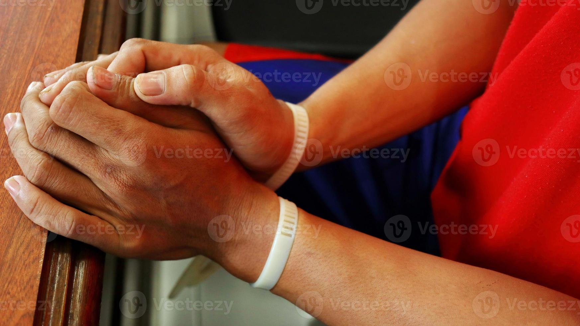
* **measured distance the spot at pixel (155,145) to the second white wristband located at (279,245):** 0.105 m
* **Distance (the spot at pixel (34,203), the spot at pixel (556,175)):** 0.319 m
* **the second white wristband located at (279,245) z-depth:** 0.392 m
